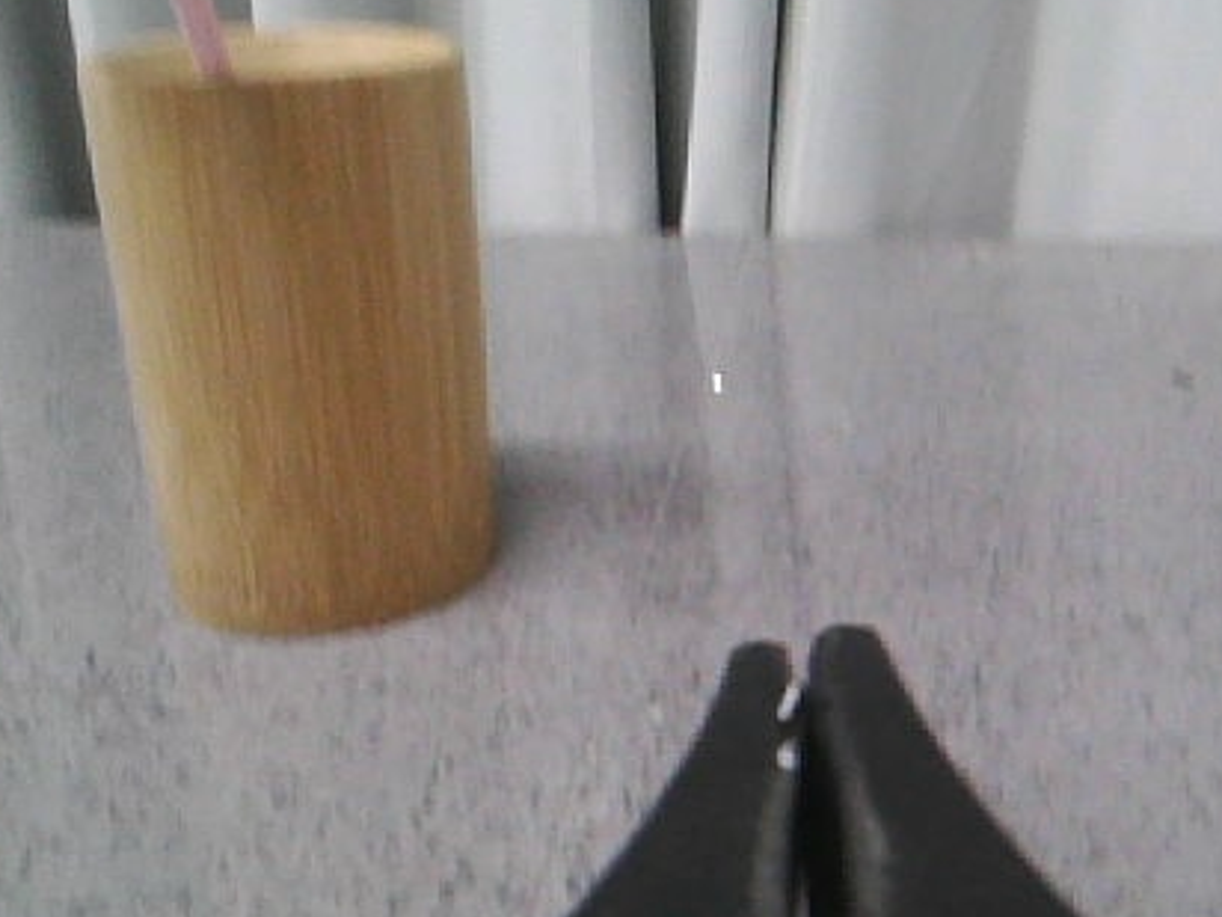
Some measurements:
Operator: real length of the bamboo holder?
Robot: 14.8 cm
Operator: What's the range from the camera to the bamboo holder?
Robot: 31.3 cm
